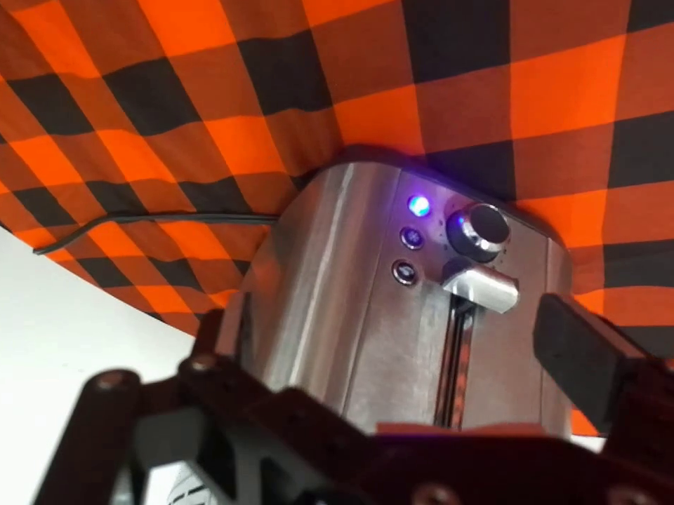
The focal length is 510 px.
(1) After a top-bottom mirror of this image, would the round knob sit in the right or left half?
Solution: right
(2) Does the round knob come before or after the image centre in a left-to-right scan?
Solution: after
